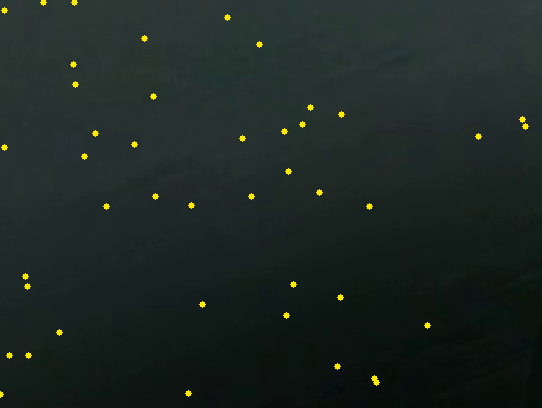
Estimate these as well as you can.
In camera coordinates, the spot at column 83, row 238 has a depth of 16.7 inches.
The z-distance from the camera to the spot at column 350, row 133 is 17.1 inches.
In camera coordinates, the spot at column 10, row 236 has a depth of 16.7 inches.
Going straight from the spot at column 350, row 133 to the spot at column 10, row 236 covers 5.4 inches.
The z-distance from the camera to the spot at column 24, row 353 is 16.1 inches.
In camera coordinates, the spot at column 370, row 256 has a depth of 16.4 inches.
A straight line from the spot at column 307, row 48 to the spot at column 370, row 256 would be 3.6 inches long.
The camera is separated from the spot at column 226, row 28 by 17.9 inches.
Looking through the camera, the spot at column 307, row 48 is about 17.7 inches away.
